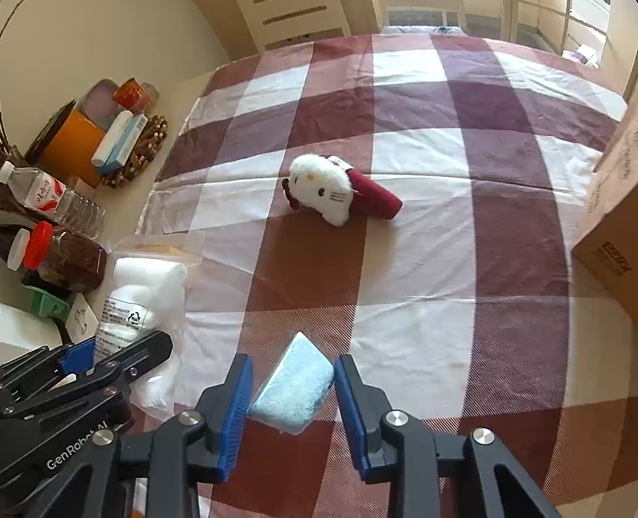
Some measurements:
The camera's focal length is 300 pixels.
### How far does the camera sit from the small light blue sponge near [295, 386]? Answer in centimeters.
10.5 cm, roughly.

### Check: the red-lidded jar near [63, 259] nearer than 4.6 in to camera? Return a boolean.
false

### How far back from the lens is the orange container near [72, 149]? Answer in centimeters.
Maybe 39.6 cm.

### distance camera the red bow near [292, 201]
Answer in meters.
About 0.293 m.

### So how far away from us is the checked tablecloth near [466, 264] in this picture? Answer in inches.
Close to 9.6 in.

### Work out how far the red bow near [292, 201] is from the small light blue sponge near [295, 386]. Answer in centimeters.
approx 21.7 cm

